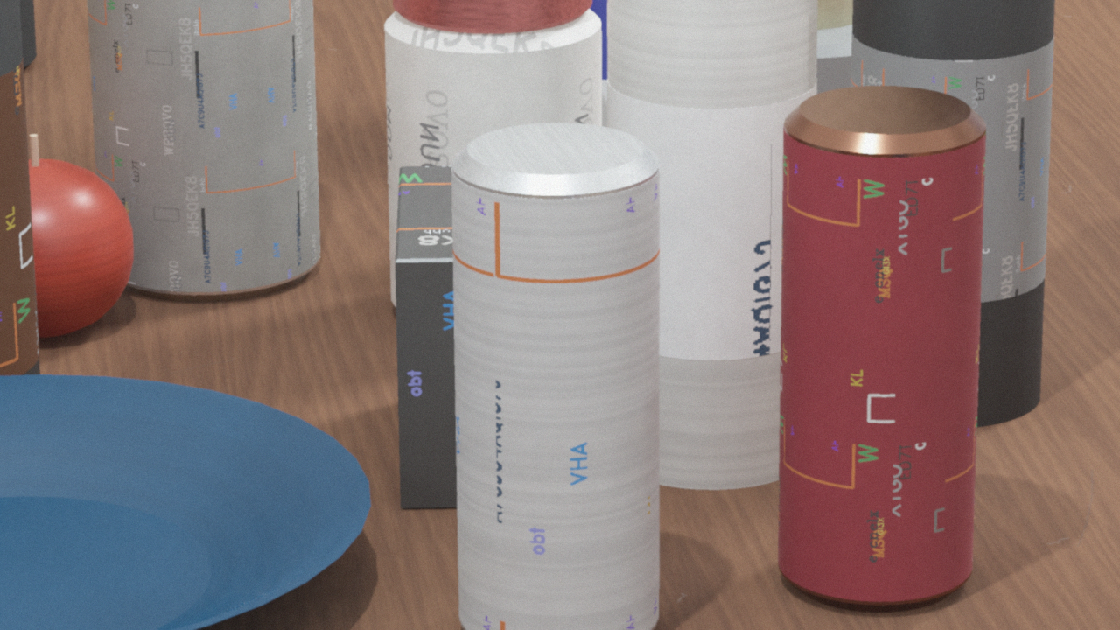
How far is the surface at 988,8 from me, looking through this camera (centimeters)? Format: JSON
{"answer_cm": 112.6}
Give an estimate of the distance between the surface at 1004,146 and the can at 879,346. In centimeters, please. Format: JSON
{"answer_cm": 15.0}
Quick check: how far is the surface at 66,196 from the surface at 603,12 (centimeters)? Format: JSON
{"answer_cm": 19.6}
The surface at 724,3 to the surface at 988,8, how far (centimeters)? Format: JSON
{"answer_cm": 9.2}
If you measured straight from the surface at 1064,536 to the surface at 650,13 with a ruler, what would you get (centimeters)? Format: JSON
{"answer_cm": 18.7}
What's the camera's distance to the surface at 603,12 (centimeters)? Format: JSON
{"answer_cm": 129.9}
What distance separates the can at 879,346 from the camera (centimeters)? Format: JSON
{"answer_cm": 101.2}
